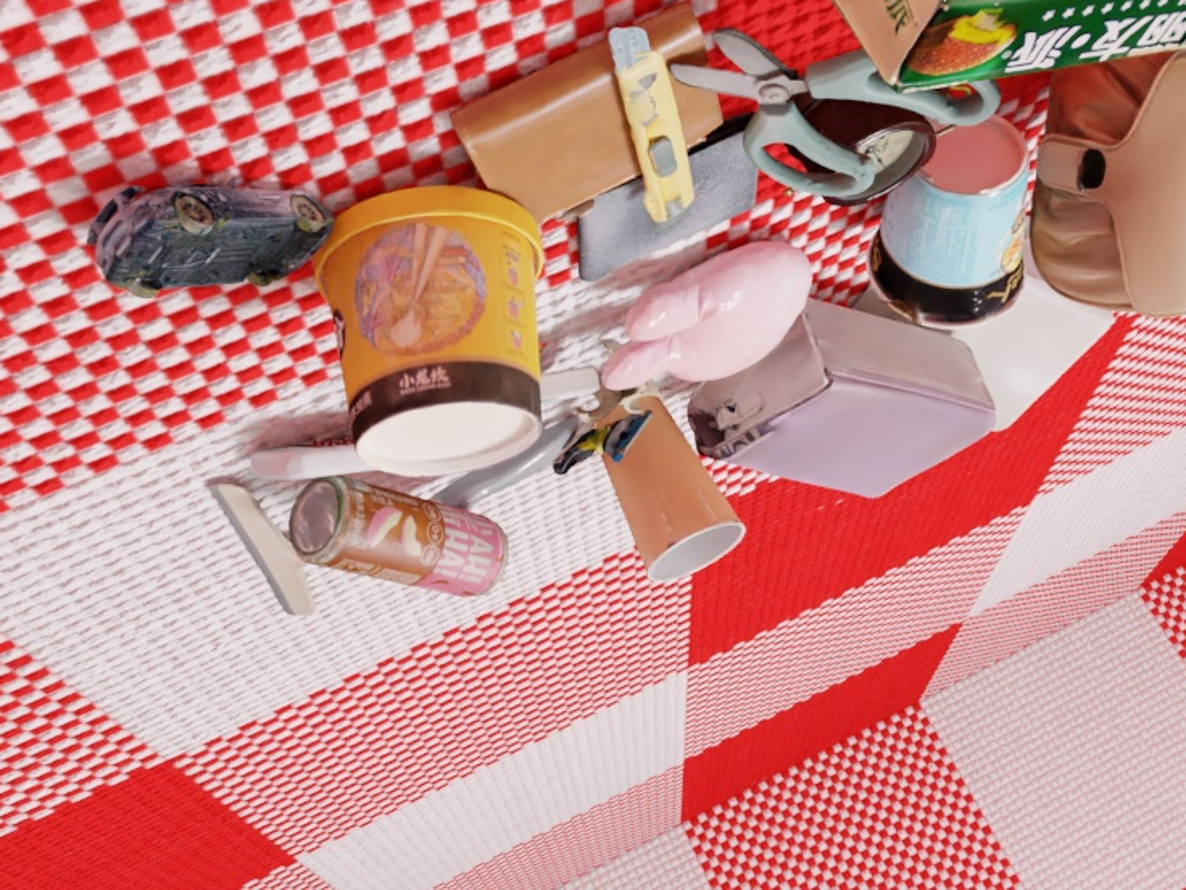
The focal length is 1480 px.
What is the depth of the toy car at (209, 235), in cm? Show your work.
Edges: (88, 244), (328, 235)
True size across the line of sight ≈ 11.2 cm
Apparent size = √((328 - 88)² + (244 - 235)²) = 240 px
Distance = focal length · true size / apparent size = 1480 · 11.2 / 240 = 69.1 cm
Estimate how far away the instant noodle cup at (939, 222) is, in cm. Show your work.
Edges: (953, 127), (953, 327)
True size across the line of sight ≈ 13.1 cm
Apparent size = 327 - 127 = 200 px
Distance = focal length · true size / apparent size = 1480 · 13.1 / 200 = 96.9 cm
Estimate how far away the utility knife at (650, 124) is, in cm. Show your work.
Edges: (631, 25), (674, 218)
True size across the line of sight ≈ 10.1 cm
Apparent size = √((674 - 631)² + (218 - 25)²) = 198 px
Distance = focal length · true size / apparent size = 1480 · 10.1 / 198 = 75.5 cm
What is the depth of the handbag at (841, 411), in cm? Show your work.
Edges: (703, 384), (966, 448)
True size across the line of sight ≈ 20.4 cm
Apparent size = √((966 - 703)² + (448 - 384)²) = 271 px
Distance = focal length · true size / apparent size = 1480 · 20.4 / 271 = 111.4 cm
